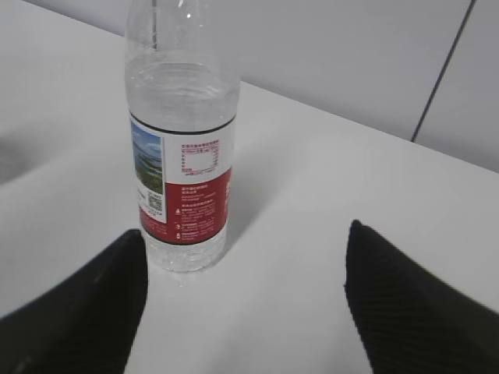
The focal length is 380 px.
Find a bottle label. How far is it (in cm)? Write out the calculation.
Pixel: (182, 167)
Opposite edges: (137, 178), (228, 182)
Size in the image = √((228 - 137)² + (182 - 178)²) = 91 px
Physical size ≈ 5.7 cm
Depth = focal length · physical size / size in the image = 380 · 5.7 / 91 = 23.8 cm
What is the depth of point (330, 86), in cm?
50.0
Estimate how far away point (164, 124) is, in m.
0.204
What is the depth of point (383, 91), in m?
0.469
